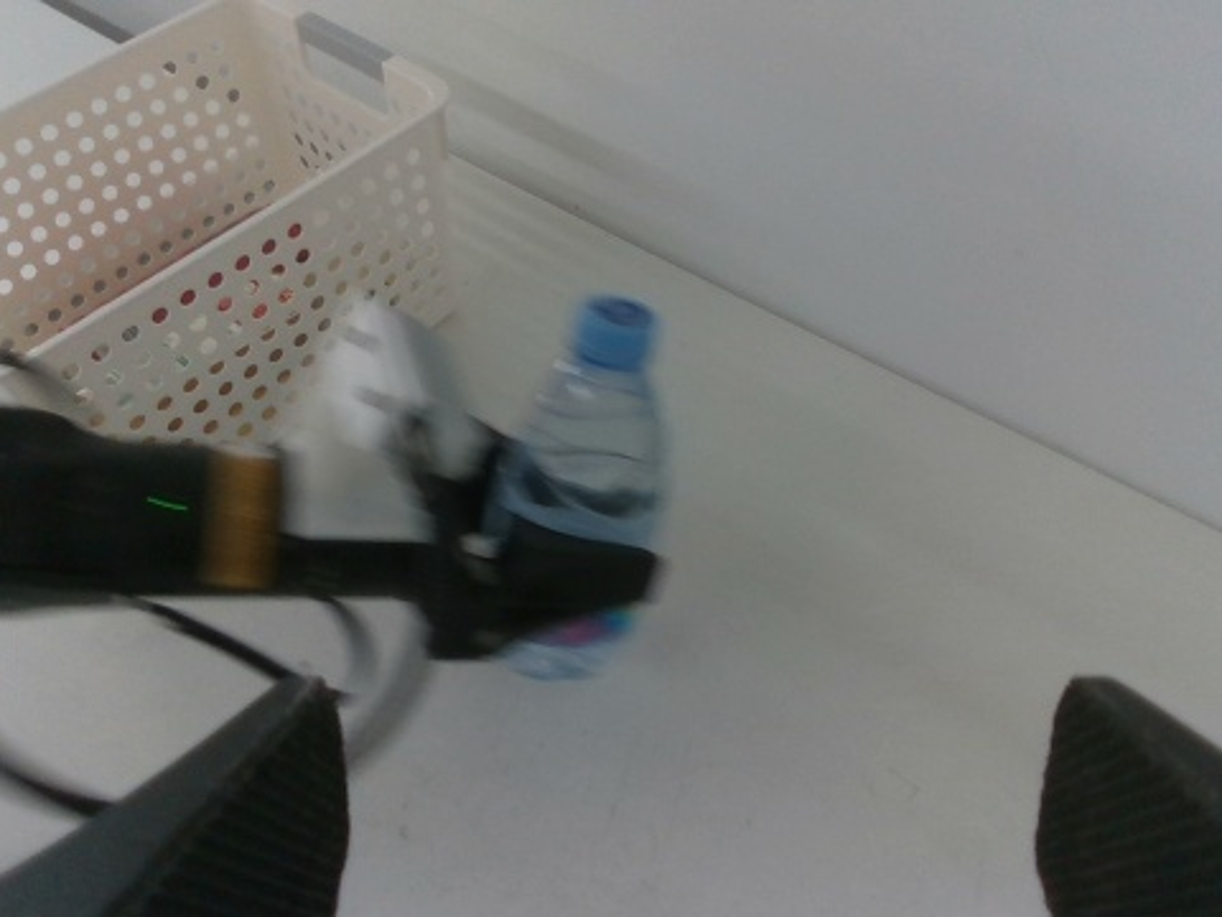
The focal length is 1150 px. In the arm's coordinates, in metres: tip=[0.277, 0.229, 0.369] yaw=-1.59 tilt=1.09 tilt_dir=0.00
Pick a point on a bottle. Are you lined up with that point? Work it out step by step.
Bottle: at (594, 459)
Spot straight below the gripper: below the picture
Gap right in the picture ≈ -0.027 m
Gap up in the picture ≈ 0.217 m
Picture right, in the arm's axes = (cos(yaw), sin(yaw)) = (cos(-1.59), sin(-1.59)) = (-0.019, -1.000)
Picture up, in the arm's axes = (-sin(yaw), cos(yaw)) = (1.000, -0.019)
Move = gap right × picture right + gap up × picture up = -0.027 × (-0.019, -1.000) + 0.217 × (1.000, -0.019) = (0.218, 0.023) m
Target = tip + move = (0.277, 0.229) + (0.218, 0.023) = (0.495, 0.252) m
Length of the move = √(0.218² + 0.023²) = 0.219 m
Lined up (within 0.02 m)? 0.219 ≥ 0.02, so no
